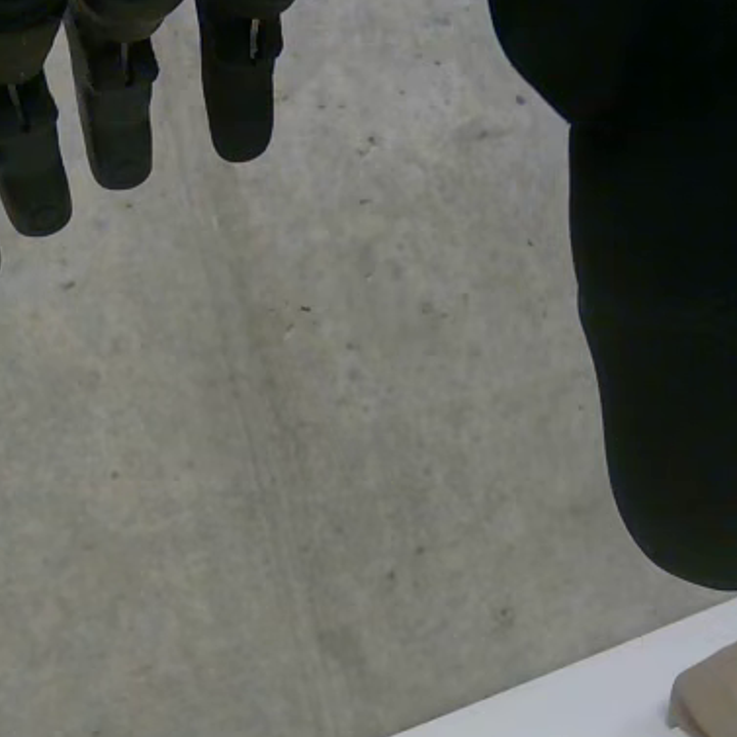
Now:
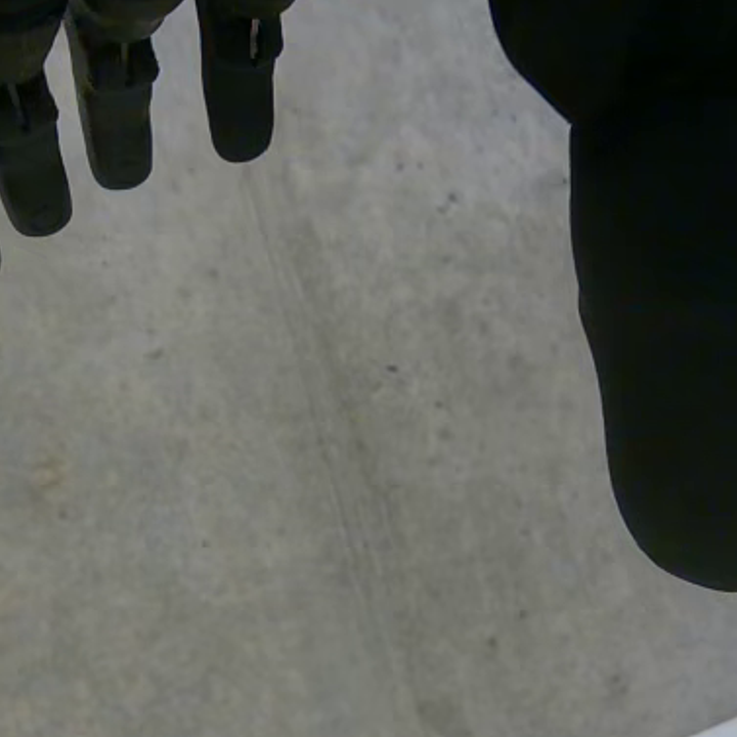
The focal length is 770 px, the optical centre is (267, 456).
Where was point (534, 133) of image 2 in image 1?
[457, 82]
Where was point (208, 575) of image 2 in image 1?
[116, 506]
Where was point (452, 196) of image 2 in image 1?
[372, 139]
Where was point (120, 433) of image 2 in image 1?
[30, 362]
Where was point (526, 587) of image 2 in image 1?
[425, 525]
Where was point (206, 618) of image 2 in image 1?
[114, 547]
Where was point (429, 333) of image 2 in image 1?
[343, 275]
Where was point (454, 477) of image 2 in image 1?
[361, 418]
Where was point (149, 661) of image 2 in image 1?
[56, 588]
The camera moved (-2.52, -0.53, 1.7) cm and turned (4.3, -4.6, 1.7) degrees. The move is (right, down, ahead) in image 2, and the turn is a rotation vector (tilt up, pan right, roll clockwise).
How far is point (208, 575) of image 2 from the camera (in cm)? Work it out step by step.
In image 1: (116, 506)
Lens distortion: small
Without the rotation = (116, 506) rotated by (-4.3, 4.6, -1.7) degrees = (181, 567)
Shift in x = 181 - 208 = -27 px
Pixels from centre = 181 - 267 = -86 px
Depth = (focal length · move right - pixels from centre · move ahead) / shift = (770 · (-2.52) - (-86) · 1.7) / (-27) = (-1940.4 - (-146.2)) / (-27) = -1794.2 / (-27) = 66.5 cm
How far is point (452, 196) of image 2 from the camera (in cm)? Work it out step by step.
In image 1: (372, 139)
Lens distortion: small
Without the rotation = (372, 139) rotated by (-4.3, 4.6, -1.7) degrees = (423, 197)
Shift in x = 423 - 452 = -29 px
Pixels from centre = 423 - 267 = 156 px
Depth = (focal length · move right - pixels from centre · move ahead) / shift = (770 · (-2.52) - 156 · 1.7) / (-29) = (-1940.4 - 265.2) / (-29) = -2205.6 / (-29) = 76.1 cm
